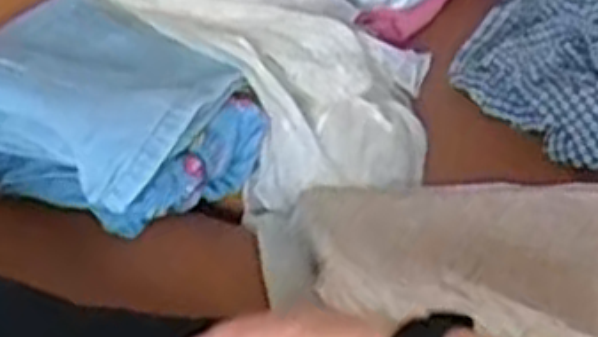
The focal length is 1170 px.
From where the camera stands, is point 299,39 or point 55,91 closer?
point 55,91

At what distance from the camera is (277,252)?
0.734 meters

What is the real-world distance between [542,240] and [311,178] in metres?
0.161

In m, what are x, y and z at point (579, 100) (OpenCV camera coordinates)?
(0.190, -0.046, 0.805)

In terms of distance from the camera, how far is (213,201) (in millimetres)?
807

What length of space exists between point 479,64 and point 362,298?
0.950 ft

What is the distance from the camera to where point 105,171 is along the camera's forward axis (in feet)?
2.228

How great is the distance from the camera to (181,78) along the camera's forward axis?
0.774m

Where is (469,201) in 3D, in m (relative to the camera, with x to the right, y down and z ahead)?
(0.105, 0.020, 0.729)

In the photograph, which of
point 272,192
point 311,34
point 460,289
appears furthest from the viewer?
point 311,34

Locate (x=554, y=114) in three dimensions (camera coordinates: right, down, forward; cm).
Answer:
(17.3, -3.6, 80.3)

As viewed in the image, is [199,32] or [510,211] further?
[199,32]

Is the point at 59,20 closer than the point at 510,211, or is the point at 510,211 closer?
the point at 510,211

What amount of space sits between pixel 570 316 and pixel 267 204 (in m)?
0.212

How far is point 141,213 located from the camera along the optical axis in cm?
73.7

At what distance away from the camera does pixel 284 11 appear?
0.866 m

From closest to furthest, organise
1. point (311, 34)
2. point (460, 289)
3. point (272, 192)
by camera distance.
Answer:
point (460, 289), point (272, 192), point (311, 34)

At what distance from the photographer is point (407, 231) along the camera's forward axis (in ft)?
2.323

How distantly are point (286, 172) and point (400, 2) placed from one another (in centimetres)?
28.2

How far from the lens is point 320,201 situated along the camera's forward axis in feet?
2.468

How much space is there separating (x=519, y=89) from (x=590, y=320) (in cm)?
20.9

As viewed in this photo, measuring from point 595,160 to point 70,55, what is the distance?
1.181 feet

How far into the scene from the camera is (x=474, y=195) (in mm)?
730
